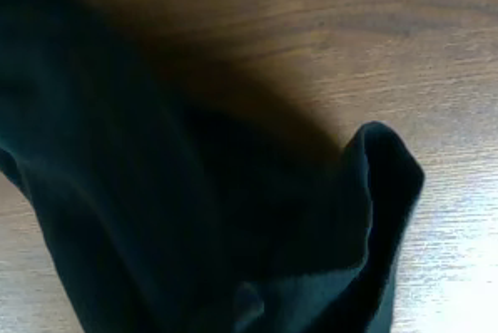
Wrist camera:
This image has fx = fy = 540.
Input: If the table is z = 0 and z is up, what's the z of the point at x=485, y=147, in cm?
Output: Its height is 0.0 centimetres.
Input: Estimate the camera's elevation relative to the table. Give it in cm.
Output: The camera is at 32.3 centimetres.
